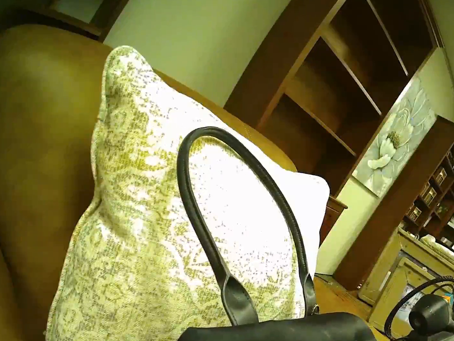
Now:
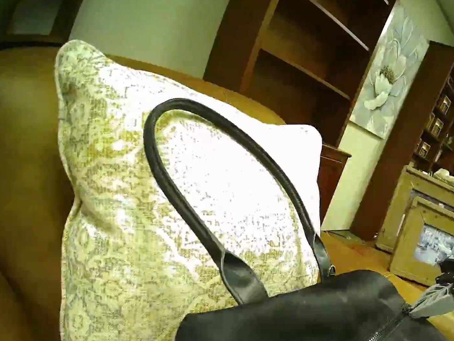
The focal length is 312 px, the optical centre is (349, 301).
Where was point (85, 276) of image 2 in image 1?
[88, 274]
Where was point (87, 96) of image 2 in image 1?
[131, 106]
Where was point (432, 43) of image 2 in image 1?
[439, 118]
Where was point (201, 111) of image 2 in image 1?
[232, 144]
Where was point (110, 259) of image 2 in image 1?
[117, 264]
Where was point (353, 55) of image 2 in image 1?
[365, 116]
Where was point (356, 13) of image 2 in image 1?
[377, 77]
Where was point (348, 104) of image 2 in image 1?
[353, 160]
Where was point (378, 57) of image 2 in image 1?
[388, 122]
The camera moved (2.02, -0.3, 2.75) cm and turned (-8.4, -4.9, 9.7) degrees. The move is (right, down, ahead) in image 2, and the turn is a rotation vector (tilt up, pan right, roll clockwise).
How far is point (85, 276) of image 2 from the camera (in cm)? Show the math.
Same point in image 1: (88, 274)
Lens distortion: too large to triangulate
Depth ~ 30.8 cm
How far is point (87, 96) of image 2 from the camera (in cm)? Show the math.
Same point in image 1: (131, 106)
Lens distortion: too large to triangulate
Depth ~ 25.8 cm
